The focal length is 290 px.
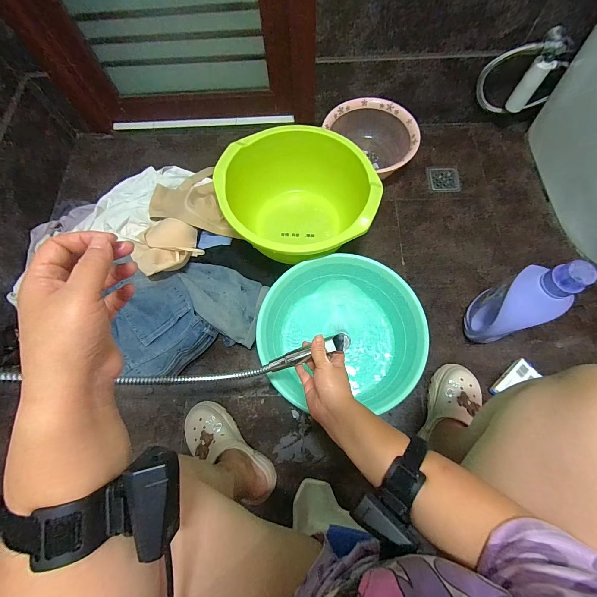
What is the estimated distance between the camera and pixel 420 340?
657 mm

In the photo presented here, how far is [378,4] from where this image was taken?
71.2 cm

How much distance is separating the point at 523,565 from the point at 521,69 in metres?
1.153

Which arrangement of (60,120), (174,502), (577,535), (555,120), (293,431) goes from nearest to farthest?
(174,502), (577,535), (293,431), (555,120), (60,120)

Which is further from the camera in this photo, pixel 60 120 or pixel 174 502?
pixel 60 120

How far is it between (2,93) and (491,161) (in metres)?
1.506

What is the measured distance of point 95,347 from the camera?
212 mm

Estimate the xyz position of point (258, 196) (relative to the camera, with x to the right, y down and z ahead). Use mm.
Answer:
(-121, -306, 875)

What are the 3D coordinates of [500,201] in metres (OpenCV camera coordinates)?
(0.642, -0.308, 0.925)

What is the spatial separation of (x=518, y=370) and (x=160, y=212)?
1.072 meters

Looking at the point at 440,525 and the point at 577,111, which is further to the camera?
the point at 577,111

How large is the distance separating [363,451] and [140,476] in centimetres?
25.2

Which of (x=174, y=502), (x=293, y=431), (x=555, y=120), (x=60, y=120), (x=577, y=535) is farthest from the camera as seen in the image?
(x=60, y=120)

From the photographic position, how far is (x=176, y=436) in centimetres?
72.6

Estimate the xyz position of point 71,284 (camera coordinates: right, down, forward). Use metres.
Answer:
(-0.164, -0.010, 0.211)

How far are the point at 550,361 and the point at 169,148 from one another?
1.363m

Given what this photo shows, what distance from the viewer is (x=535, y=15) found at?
0.722 m

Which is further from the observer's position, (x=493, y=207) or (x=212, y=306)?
(x=493, y=207)

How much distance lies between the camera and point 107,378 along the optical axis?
22.9 centimetres

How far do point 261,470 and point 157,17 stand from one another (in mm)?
1282

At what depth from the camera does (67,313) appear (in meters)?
0.200

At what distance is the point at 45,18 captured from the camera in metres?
0.836

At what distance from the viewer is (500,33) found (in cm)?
77.0
